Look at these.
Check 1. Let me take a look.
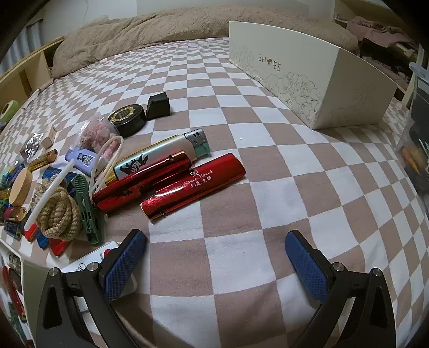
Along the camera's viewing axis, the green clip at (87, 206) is nine centimetres out.
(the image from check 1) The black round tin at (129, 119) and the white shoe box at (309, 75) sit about twenty-one centimetres from each other.
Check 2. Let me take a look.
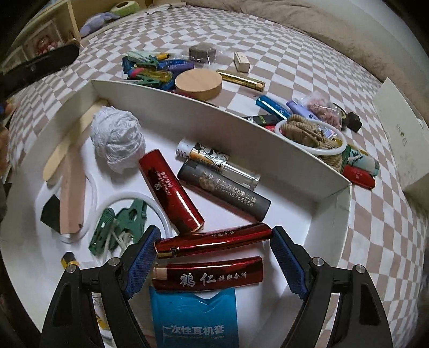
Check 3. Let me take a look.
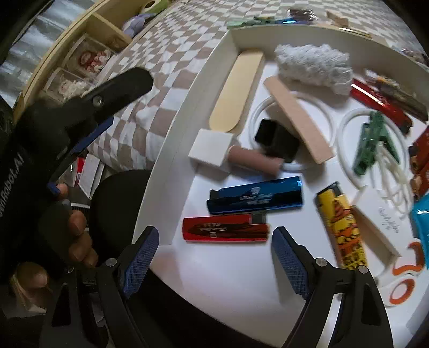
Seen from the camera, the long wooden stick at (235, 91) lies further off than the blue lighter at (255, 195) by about three centimetres.
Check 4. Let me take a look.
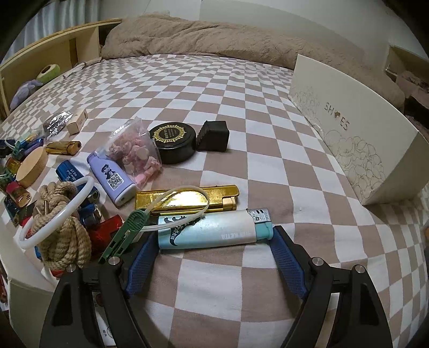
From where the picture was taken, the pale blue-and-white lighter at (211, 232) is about ten centimetres away.
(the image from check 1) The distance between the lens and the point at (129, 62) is thirty-seven centimetres.
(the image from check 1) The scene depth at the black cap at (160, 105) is seventeen centimetres.
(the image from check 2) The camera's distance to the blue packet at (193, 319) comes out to nine centimetres.
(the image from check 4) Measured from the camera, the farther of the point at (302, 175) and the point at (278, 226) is the point at (302, 175).
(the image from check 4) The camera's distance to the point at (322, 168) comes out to seventeen centimetres.
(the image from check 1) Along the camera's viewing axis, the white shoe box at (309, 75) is fourteen centimetres out.
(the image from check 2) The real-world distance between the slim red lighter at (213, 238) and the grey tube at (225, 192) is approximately four centimetres.
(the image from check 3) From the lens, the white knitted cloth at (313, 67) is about eleven centimetres away.
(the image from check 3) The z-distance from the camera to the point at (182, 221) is seventeen centimetres.
